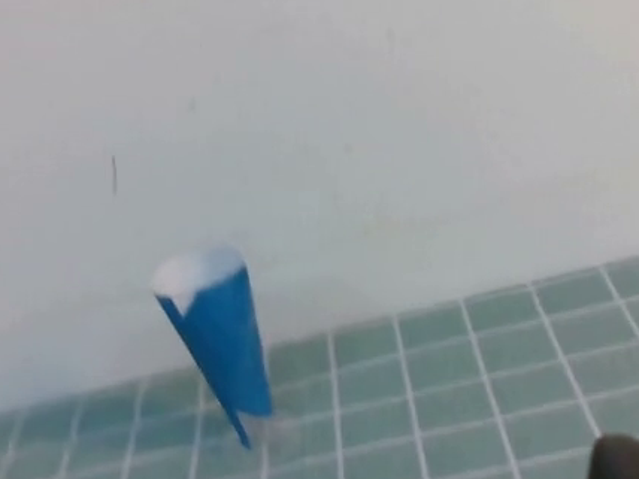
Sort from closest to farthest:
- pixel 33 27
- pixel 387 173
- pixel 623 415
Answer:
pixel 623 415 → pixel 33 27 → pixel 387 173

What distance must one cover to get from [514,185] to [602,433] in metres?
0.179

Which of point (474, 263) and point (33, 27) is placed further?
point (474, 263)

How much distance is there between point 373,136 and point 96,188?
0.187 metres

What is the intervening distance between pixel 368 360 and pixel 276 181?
134 millimetres

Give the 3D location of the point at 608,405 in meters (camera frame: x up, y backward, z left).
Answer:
(-0.092, -0.508, -0.160)

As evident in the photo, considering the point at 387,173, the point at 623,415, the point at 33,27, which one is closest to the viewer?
the point at 623,415

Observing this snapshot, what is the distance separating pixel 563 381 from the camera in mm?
534

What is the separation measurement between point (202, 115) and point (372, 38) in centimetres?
11.7

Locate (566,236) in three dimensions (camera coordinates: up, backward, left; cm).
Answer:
(0.2, -61.7, -16.6)

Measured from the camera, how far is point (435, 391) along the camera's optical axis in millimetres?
554

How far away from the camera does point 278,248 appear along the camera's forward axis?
617mm

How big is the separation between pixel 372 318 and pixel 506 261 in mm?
101

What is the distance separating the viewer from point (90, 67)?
55.8 centimetres

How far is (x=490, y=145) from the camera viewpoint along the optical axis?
1.928 ft

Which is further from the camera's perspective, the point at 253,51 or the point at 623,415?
the point at 253,51

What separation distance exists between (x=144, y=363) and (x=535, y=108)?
0.325m

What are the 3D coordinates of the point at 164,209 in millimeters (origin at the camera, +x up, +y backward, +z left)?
(20, -602, 104)

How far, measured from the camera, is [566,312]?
588 mm

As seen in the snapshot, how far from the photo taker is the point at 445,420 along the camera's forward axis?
531mm

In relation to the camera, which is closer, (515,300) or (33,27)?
(33,27)

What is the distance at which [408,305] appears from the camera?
2.093 ft

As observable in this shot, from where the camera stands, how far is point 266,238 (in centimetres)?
61.3
